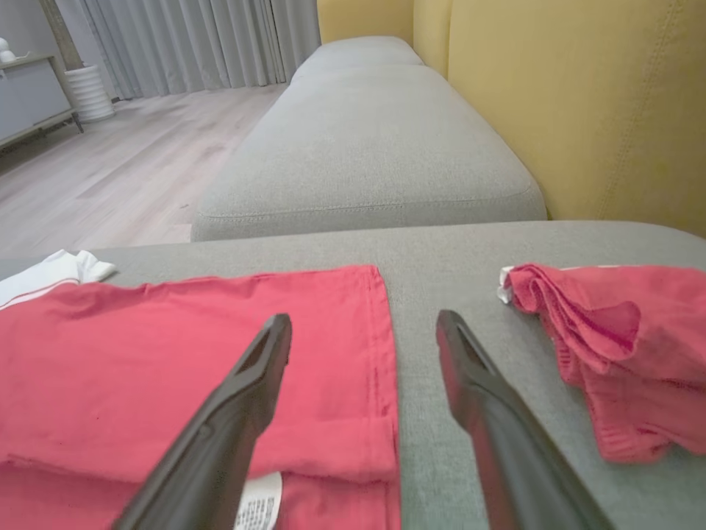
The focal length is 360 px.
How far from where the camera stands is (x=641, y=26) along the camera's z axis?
0.39 meters

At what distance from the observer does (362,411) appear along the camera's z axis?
0.643 ft

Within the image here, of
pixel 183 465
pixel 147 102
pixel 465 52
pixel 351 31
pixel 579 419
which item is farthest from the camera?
pixel 147 102

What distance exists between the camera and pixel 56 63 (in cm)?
244.5

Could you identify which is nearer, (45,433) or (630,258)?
(45,433)

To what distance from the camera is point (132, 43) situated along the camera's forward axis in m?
3.30

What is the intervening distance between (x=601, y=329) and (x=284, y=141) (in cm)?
63.1

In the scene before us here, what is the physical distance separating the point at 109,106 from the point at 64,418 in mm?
3550

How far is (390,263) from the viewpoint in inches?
12.89

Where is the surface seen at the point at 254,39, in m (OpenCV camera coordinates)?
(-0.849, -1.933, 3.243)

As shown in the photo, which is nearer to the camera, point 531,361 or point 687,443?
point 687,443

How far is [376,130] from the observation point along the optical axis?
26.93 inches

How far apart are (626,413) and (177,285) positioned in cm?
31.7

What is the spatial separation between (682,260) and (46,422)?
0.51 meters

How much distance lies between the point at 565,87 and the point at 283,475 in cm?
62.0

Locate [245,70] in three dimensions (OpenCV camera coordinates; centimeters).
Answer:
(-96.1, -174.5, 338.7)

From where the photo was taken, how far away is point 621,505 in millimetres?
154

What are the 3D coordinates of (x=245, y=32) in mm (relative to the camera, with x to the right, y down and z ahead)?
(-917, -1980, 3217)

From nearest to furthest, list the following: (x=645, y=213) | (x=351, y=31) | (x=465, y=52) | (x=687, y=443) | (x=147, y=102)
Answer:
(x=687, y=443), (x=645, y=213), (x=465, y=52), (x=351, y=31), (x=147, y=102)

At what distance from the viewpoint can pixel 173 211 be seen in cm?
138.1

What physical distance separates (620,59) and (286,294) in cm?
46.9

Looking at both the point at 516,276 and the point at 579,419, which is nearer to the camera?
the point at 579,419

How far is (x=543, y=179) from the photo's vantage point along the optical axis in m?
0.60
